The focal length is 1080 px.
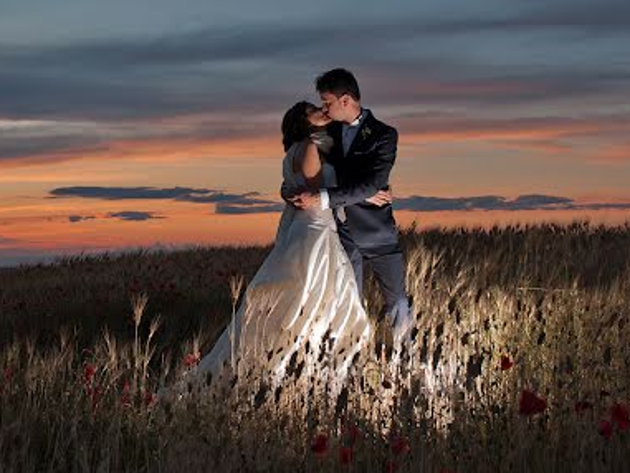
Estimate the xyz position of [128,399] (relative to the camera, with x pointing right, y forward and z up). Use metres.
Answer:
(-1.19, 6.87, -1.03)

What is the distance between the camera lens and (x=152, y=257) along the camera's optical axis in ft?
68.6

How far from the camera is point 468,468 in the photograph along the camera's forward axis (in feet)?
16.1

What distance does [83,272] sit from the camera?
1923 cm

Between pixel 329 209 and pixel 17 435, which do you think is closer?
pixel 17 435

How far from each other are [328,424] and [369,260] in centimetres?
272

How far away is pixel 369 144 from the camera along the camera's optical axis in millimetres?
8206

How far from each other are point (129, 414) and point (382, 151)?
2.87 meters

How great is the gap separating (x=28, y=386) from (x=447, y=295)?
4404mm

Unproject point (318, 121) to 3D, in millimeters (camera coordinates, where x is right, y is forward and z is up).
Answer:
(24, 8126, 868)

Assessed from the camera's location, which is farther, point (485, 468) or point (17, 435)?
point (17, 435)

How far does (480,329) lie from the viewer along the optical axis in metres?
8.17

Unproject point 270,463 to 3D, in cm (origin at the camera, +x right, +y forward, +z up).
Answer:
(-20, 474, -99)

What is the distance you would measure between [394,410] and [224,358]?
3.04 m

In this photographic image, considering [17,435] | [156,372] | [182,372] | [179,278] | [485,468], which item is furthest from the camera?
[179,278]

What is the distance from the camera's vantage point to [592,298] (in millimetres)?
9250

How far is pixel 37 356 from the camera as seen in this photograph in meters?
8.96

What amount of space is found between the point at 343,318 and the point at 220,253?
12593 millimetres

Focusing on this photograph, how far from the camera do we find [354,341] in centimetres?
814

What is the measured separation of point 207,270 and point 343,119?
900 centimetres

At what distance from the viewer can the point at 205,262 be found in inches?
730

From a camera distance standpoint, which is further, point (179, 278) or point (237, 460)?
point (179, 278)

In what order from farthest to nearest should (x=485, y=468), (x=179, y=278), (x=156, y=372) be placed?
(x=179, y=278), (x=156, y=372), (x=485, y=468)
